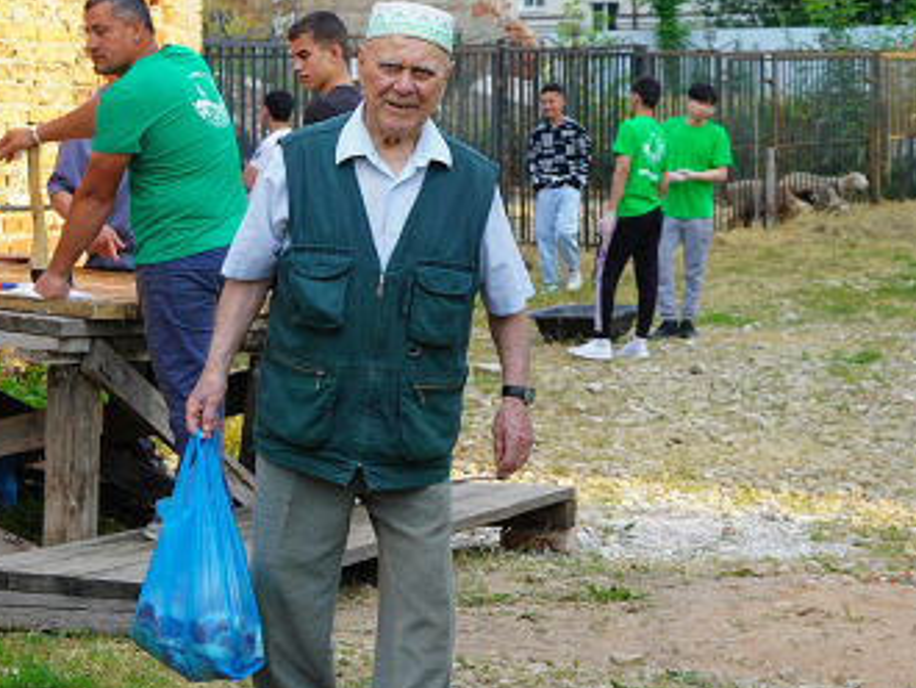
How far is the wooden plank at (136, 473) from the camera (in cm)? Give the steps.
Opposite edges: (100, 454), (170, 492)
Actual size ~ 33.7 cm
Size in the image = sqrt((170 - 100)**2 + (492 - 454)**2) = 80 px
Focal length ~ 1640 px
Distance = focal length * actual size / size in the image = 1640 * 33.7 / 80 = 690.9 cm
